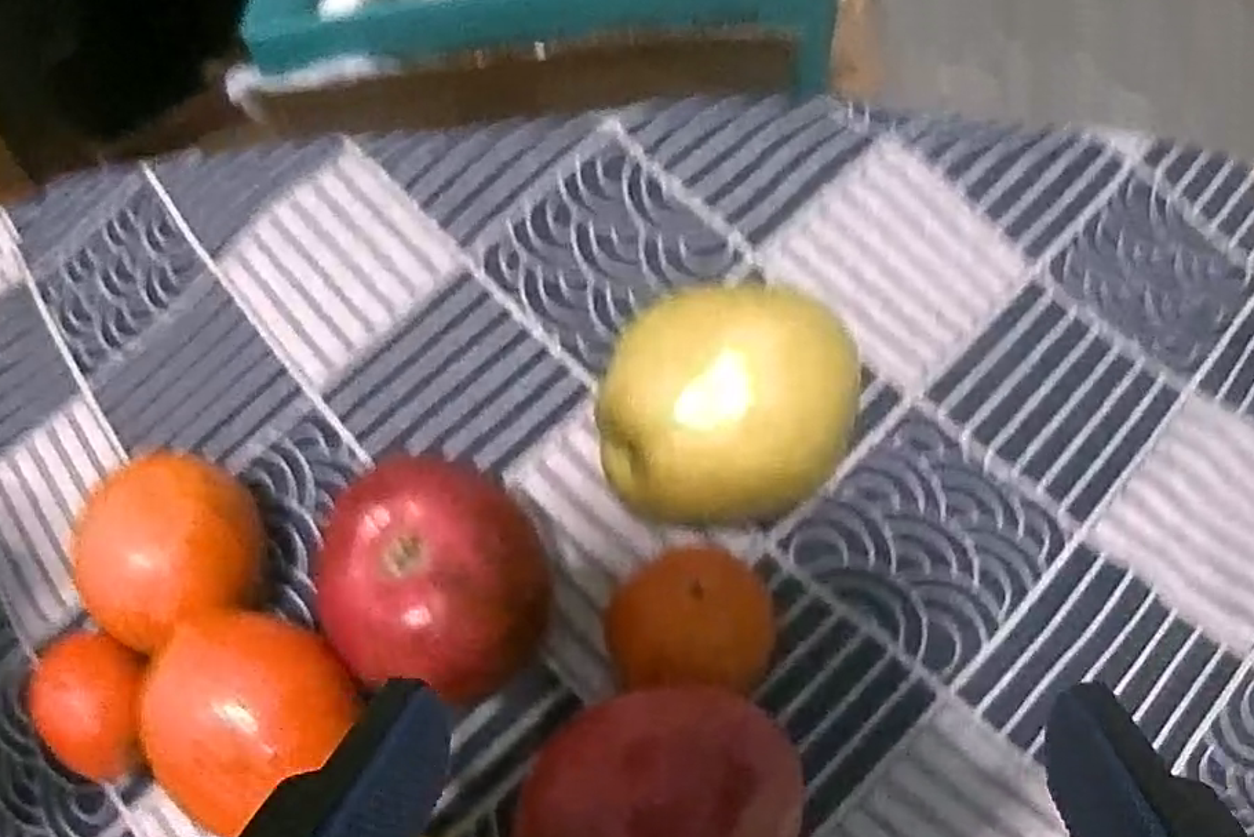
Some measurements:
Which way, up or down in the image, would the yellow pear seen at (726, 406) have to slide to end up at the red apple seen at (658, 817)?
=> Down
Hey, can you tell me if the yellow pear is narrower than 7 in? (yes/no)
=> Yes
